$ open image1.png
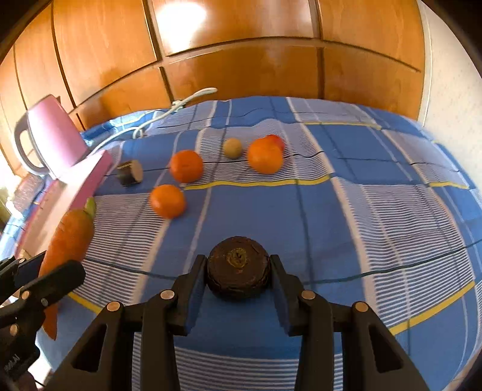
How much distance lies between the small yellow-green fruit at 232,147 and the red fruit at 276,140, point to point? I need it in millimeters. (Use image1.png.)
The small yellow-green fruit at 232,147 and the red fruit at 276,140 are 56 millimetres apart.
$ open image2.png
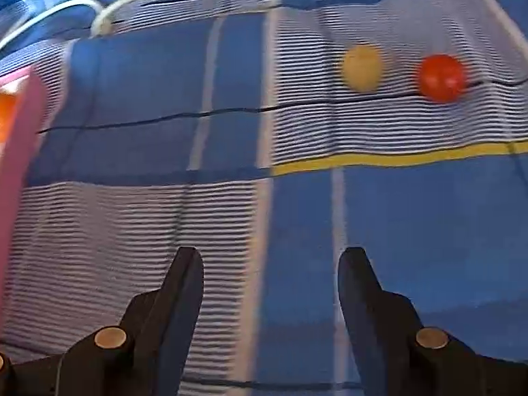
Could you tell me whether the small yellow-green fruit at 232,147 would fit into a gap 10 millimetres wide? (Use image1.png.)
No
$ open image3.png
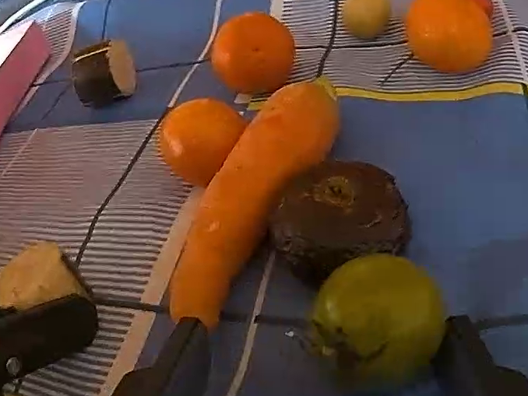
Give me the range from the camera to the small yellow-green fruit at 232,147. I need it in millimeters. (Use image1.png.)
Seen from the camera, the small yellow-green fruit at 232,147 lies at a depth of 224 millimetres.
